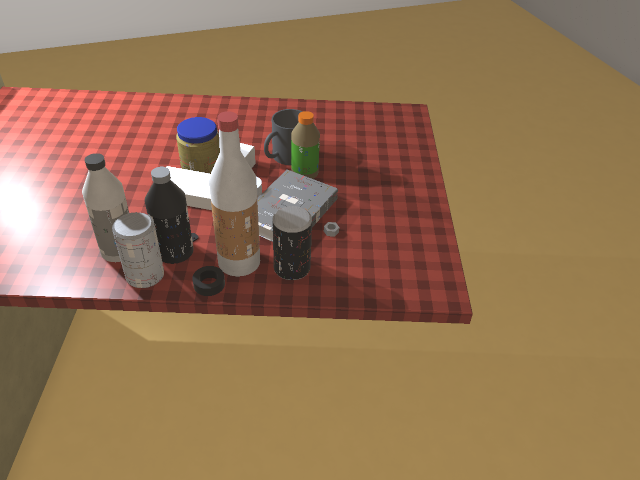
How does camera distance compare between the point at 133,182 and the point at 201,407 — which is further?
the point at 201,407

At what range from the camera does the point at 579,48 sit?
3694 mm

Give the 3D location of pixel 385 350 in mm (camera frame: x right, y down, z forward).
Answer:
(216, 365, 1954)

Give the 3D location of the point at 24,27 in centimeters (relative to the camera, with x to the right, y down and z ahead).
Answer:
(-166.0, -119.4, 332.7)

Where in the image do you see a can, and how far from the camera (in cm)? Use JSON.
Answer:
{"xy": [138, 249], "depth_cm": 95.5}

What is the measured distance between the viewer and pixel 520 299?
2.140 m

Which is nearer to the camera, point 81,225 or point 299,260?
point 299,260

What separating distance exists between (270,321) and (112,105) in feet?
2.962

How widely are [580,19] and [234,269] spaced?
11.383ft

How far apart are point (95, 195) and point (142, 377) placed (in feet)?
3.382

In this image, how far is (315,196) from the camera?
3.859 ft

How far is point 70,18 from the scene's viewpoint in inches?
133.09

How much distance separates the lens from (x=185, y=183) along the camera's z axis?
3.895ft

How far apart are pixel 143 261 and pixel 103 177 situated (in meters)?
0.150

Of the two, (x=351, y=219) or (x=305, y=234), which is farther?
(x=351, y=219)

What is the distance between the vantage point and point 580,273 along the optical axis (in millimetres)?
2248

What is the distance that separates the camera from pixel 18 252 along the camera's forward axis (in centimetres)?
107.2

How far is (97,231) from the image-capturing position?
1.018 m
